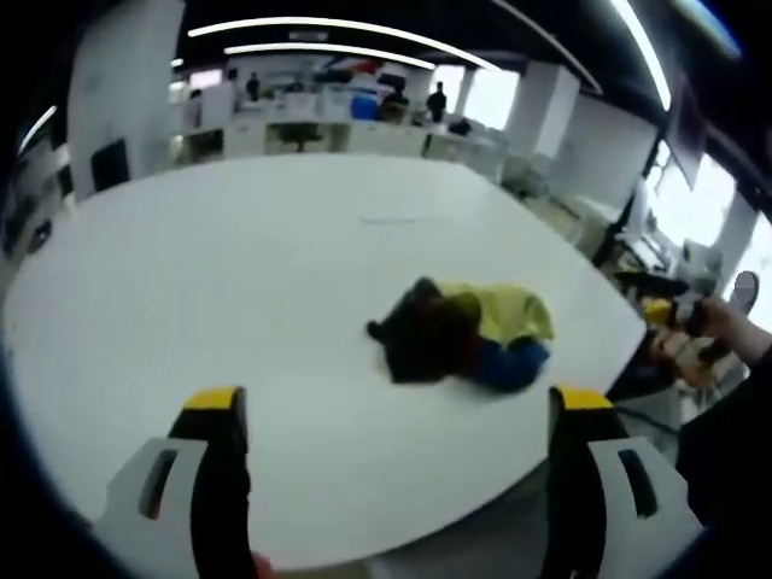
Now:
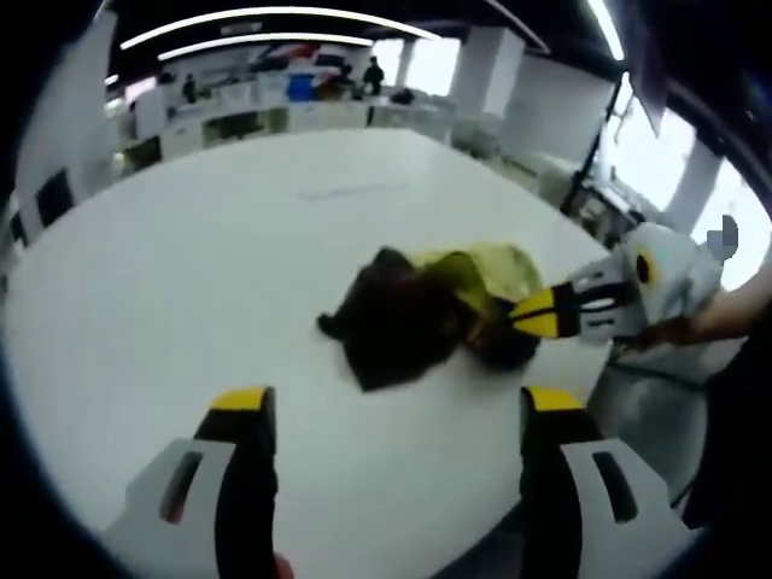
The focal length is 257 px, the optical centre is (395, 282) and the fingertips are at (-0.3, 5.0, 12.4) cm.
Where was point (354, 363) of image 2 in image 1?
[391, 363]
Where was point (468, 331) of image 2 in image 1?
[481, 350]
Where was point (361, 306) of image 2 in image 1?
[402, 319]
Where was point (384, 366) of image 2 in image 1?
[417, 367]
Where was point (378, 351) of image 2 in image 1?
[412, 355]
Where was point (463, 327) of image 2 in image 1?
[482, 348]
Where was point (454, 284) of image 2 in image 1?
[472, 314]
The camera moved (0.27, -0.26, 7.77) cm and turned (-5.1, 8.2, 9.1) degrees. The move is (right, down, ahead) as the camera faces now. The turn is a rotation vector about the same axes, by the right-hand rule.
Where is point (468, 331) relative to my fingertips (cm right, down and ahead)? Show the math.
Same point in image 1: (481, 350)
Lens distortion: too large to triangulate
Depth ≈ 24.0 cm
Right of the camera ≈ 7.1 cm
Down from the camera ≈ 4.7 cm
From the fingertips = (right, down, depth) - fingertips = (7.1, 4.7, 24.0) - (-0.3, 5.0, 12.4) = (7.4, -0.3, 11.6) cm
Between the fingers? no
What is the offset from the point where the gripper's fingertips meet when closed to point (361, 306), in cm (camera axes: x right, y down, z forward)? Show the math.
Same point in image 1: (402, 319)
Lens distortion: small
Corrected for the turn = (402, 319) rotated by (5.1, -8.2, -9.1) degrees = (369, 297)
Parallax in y = 297 - 306 = -9 px, too small to triangulate
Depth ≈ 23.8 cm
Right of the camera = (x - centre x) × depth / focal length = (361 - 395) × 23.8 / 257 = -3.1 cm
Down from the camera = (y - centre y) × depth / focal length = (306 - 282) × 23.8 / 257 = 2.2 cm
From the fingertips = (right, down, depth) - fingertips = (-3.1, 2.2, 23.8) - (-0.3, 5.0, 12.4) = (-2.8, -2.8, 11.4) cm
Between the fingers? no
